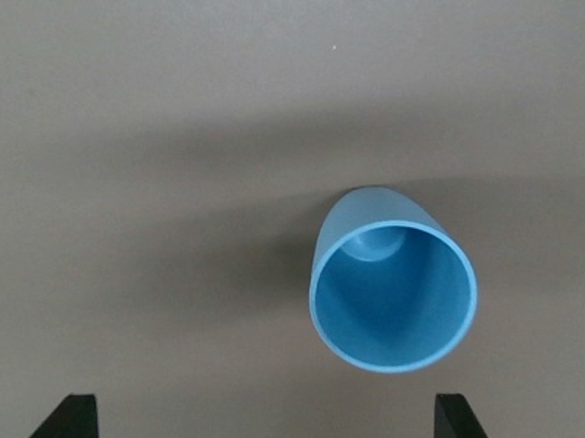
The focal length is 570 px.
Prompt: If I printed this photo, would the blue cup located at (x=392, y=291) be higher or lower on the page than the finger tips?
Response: Higher.

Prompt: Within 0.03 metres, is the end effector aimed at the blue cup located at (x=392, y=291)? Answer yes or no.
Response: No.

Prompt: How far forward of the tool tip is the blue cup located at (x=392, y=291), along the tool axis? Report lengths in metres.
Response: 0.181

